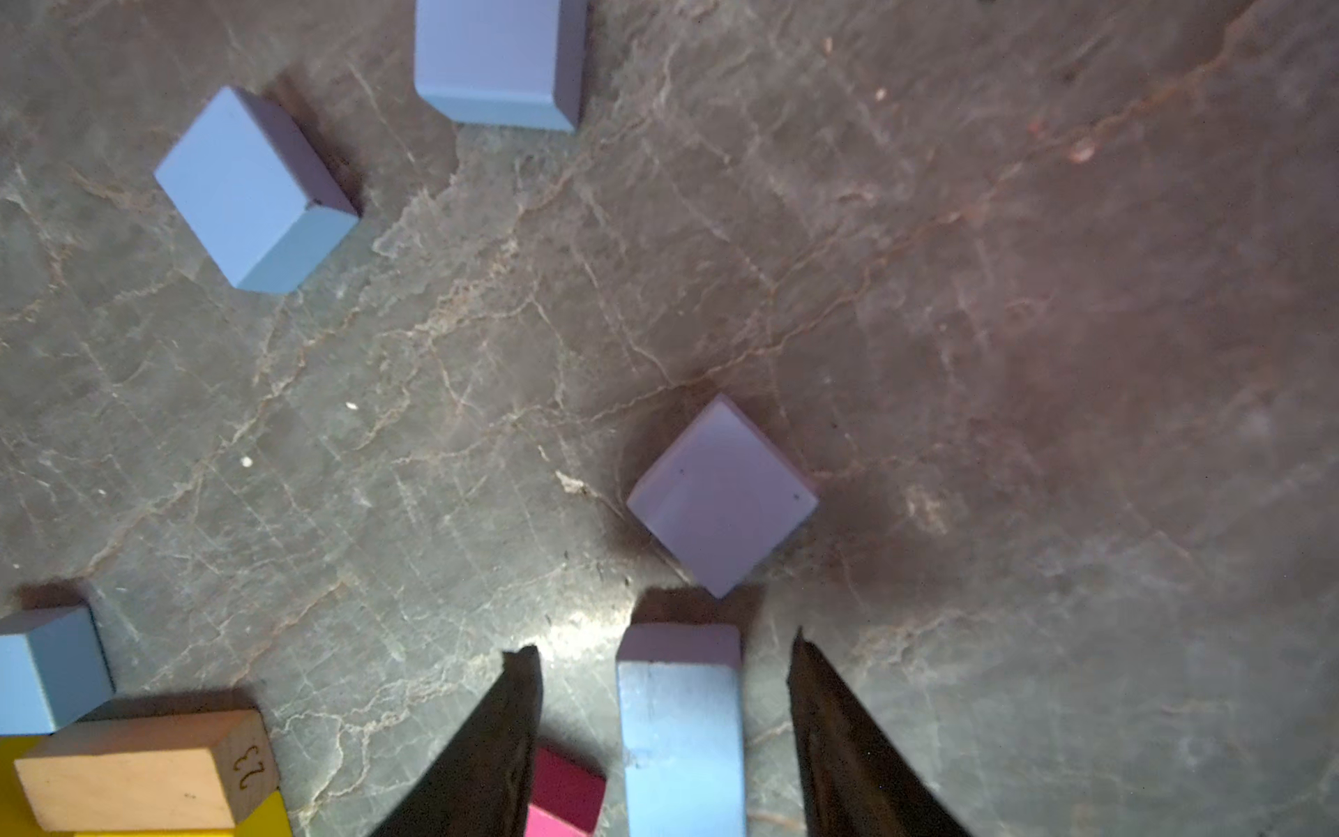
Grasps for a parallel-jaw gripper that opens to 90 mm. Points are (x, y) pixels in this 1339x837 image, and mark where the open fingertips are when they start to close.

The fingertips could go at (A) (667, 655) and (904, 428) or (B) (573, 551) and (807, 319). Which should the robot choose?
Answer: B

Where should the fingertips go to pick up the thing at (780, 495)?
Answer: [[640, 402], [799, 566]]

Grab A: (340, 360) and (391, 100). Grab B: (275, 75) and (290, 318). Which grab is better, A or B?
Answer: B

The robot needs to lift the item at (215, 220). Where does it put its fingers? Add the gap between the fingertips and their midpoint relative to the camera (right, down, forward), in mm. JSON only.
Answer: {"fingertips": [[213, 271], [348, 126]], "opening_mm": 52, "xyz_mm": [-94, -48, 116]}

